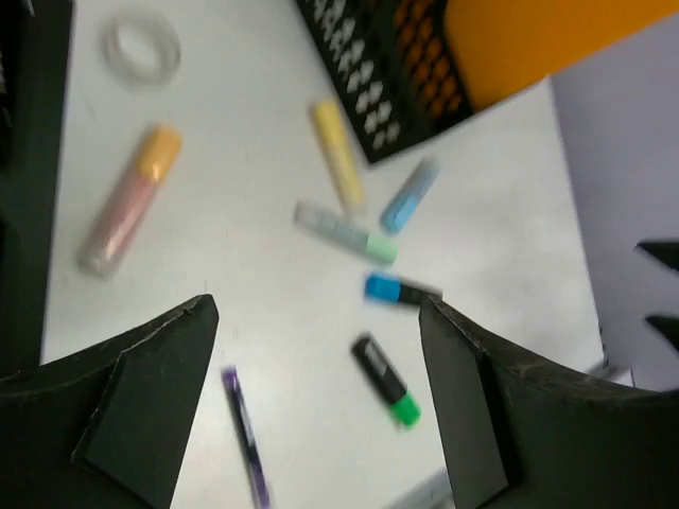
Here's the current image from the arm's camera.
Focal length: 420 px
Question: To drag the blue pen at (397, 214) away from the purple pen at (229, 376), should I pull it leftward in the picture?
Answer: No.

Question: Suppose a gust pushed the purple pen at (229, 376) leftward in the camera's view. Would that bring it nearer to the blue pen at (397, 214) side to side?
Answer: No.

